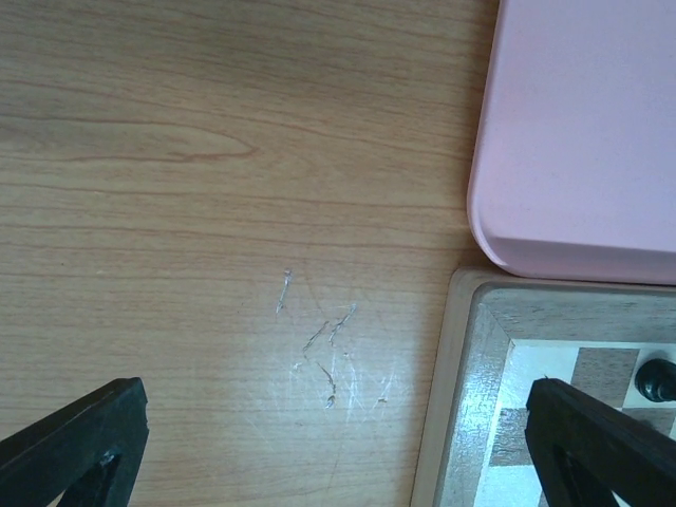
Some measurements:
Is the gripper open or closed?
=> The gripper is open.
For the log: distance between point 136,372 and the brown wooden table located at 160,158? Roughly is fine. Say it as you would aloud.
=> nine centimetres
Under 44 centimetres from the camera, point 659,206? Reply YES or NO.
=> YES
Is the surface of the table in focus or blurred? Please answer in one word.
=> Focused
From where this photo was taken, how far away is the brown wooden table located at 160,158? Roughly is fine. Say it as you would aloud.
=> sixteen centimetres
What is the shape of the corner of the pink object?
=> The corner of the pink object is rounded.
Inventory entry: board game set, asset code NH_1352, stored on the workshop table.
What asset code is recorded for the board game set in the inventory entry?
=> NH_1352
